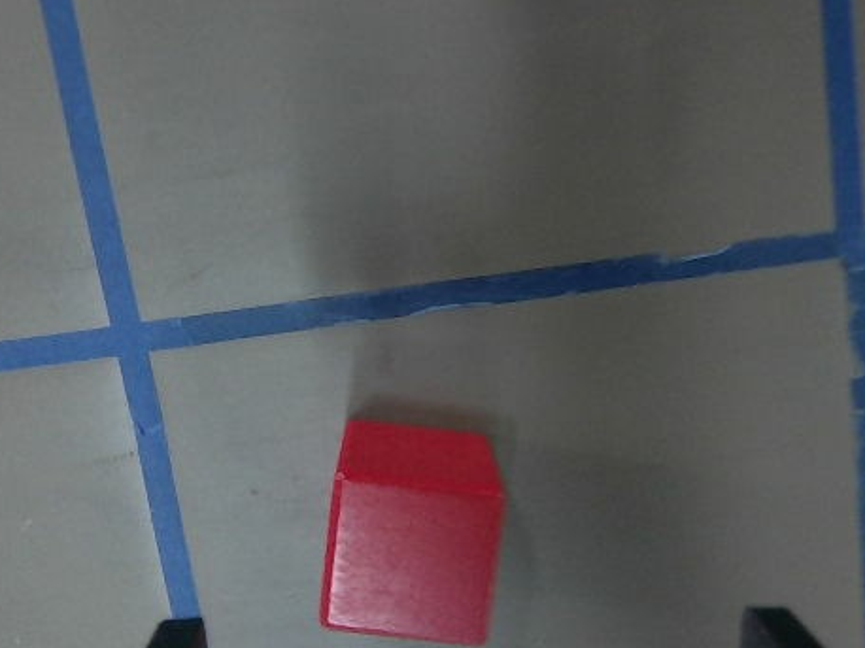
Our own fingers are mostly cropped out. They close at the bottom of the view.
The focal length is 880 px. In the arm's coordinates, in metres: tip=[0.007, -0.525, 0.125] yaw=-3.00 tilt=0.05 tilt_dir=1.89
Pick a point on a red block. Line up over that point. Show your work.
Red block: at (418, 494)
Where the gripper would land: (442, 463)
Offset right in the picture ≈ -0.008 m
Offset up in the picture ≈ -0.004 m
Picture right, in the arm's axes = (cos(yaw), sin(yaw)) = (cos(-3.00), sin(-3.00)) = (-0.990, -0.141)
Picture up, in the arm's axes = (-sin(yaw), cos(yaw)) = (0.141, -0.990)
Move = offset right × picture right + offset up × picture up = -0.008 × (-0.990, -0.141) + (-0.004) × (0.141, -0.990) = (0.007, 0.005) m
Goal = tip + move = (0.007, -0.525) + (0.007, 0.005) = (0.014, -0.520) m
Distance to move = √(0.007² + 0.005²) = 0.009 m
Lined up to begin with (within 0.02 m)? 0.009 < 0.02, so yes
